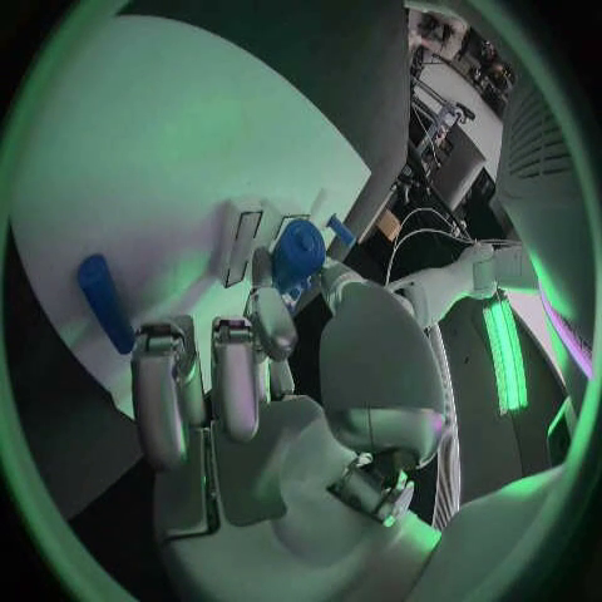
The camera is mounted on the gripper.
farther from camera (pixel column 231, row 172 vs pixel column 240, row 292): Pixel column 240, row 292
farther of pixel column 380, row 183 and pixel column 222, row 269: Pixel column 380, row 183
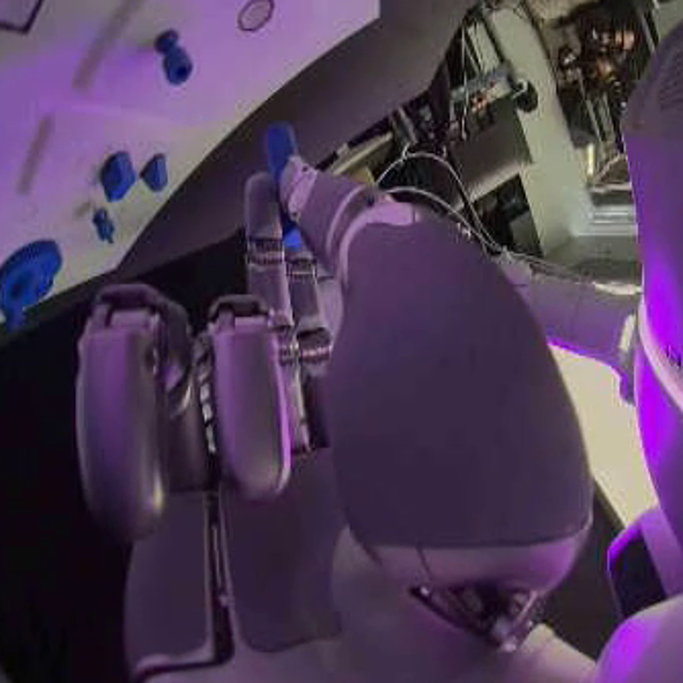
farther from camera (pixel column 405, row 13 vs pixel column 228, row 7): Pixel column 405, row 13
farther of pixel column 340, row 95 and pixel column 254, row 166: Pixel column 254, row 166
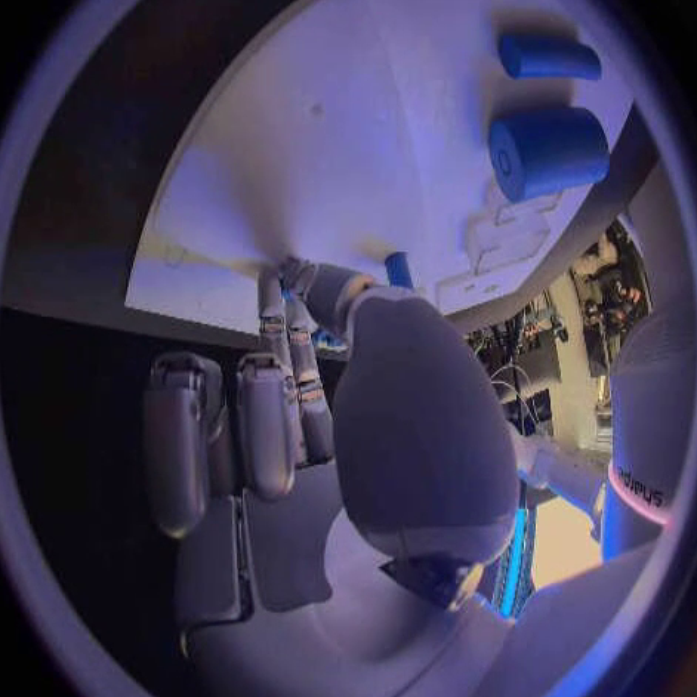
farther from camera (pixel column 415, row 144 vs the small blue peg at column 398, row 268): The small blue peg at column 398, row 268
farther of pixel column 184, row 212 and pixel column 474, row 240: Pixel column 474, row 240
